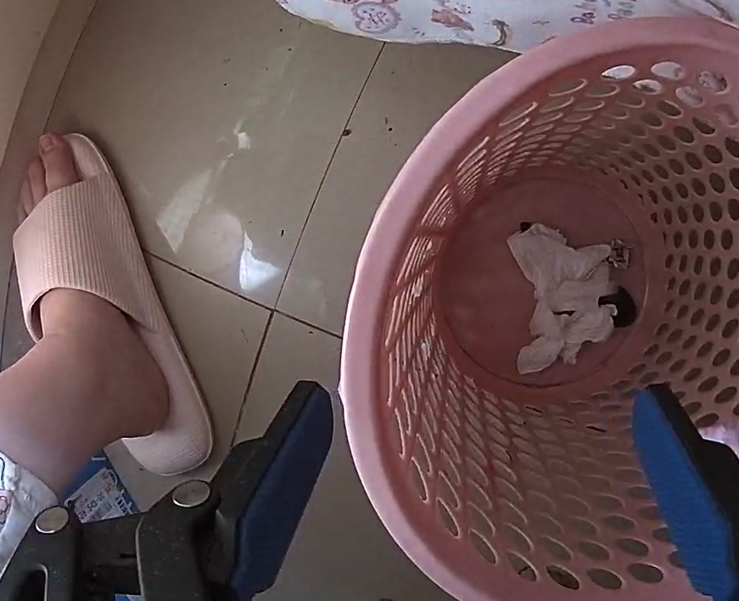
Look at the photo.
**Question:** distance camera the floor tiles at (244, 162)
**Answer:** 37cm.

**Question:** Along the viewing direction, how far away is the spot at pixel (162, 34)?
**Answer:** 35cm.

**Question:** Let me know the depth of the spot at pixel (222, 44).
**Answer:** 35cm.

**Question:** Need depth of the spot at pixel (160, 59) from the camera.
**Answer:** 35cm.

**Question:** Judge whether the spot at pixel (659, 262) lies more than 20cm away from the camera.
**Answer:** Yep.

